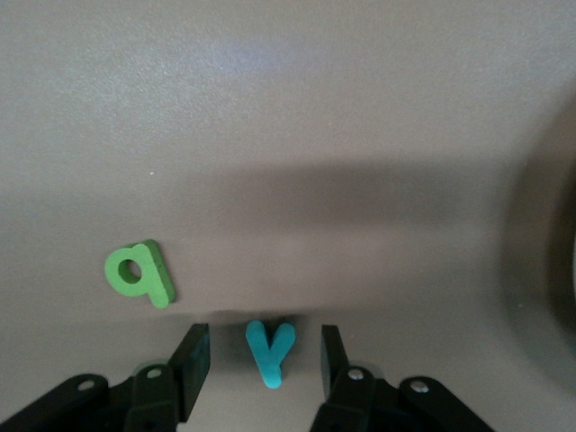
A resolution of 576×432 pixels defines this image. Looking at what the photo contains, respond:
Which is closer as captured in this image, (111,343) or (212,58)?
(212,58)

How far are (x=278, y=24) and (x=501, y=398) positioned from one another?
0.212 metres

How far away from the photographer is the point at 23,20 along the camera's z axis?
14.3 centimetres

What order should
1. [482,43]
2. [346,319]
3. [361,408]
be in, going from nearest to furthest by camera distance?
1. [361,408]
2. [482,43]
3. [346,319]

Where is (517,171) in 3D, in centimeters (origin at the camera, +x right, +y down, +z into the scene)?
(10.2, -2.1, 15.5)

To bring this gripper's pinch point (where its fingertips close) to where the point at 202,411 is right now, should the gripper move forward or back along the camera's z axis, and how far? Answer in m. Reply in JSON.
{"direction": "forward", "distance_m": 0.019}

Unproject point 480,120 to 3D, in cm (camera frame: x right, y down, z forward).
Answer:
(8.3, -4.2, 15.1)

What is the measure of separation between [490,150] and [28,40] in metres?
0.203

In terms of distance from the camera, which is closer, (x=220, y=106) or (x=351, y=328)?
(x=220, y=106)

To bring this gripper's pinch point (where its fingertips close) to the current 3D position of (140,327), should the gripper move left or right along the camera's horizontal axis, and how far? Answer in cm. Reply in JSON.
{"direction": "left", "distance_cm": 6.3}

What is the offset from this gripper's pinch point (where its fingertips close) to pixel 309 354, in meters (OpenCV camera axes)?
(0.020, 0.009, 0.012)

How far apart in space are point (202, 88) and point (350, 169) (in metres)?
0.073

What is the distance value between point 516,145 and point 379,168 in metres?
0.061

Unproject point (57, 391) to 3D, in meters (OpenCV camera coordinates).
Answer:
(-0.072, 0.054, 0.106)

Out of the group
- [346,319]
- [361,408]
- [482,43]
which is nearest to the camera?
[361,408]

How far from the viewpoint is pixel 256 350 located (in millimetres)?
166

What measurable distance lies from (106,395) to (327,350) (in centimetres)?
7.7

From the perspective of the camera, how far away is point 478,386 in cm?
17.9

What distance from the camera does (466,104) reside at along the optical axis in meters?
0.150

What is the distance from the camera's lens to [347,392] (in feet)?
0.347

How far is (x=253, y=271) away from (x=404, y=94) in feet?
0.342

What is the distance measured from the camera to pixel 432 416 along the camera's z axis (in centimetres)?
9.4

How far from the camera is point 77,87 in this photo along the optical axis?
14.8 centimetres

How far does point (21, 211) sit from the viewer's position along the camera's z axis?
6.27 inches

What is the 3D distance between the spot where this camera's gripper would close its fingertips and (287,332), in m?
0.011

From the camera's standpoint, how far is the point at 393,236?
6.38 inches
